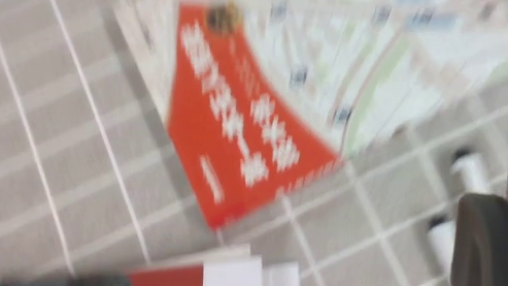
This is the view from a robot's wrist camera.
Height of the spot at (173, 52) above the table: 1.7 cm
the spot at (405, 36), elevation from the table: 1.5 cm
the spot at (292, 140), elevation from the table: 1.5 cm
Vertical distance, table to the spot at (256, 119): 1.6 cm
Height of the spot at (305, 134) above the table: 1.5 cm
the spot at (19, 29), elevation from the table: 0.0 cm
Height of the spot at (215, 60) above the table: 1.7 cm
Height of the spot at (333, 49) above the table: 1.6 cm
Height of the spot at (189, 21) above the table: 1.7 cm
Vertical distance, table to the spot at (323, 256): 0.0 cm
